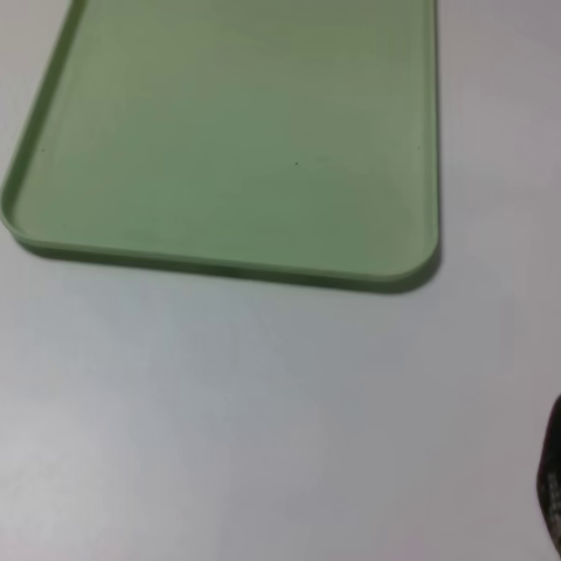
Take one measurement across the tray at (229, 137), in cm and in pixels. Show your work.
Actual span ≈ 27.0 cm
Opposite edges: (19, 144), (436, 144)
Span in pixels = 436 - 19 = 417 px
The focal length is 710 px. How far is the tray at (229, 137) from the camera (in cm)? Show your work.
Distance = focal length × actual span / span in pixels = 710 × 27.0 / 417 = 46.0 cm
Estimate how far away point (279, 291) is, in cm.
41.0
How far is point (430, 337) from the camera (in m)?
0.39
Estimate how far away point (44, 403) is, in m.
0.38
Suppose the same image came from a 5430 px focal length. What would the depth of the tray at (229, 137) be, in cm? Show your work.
Distance = focal length × actual span / span in pixels = 5430 × 27.0 / 417 = 351.6 cm
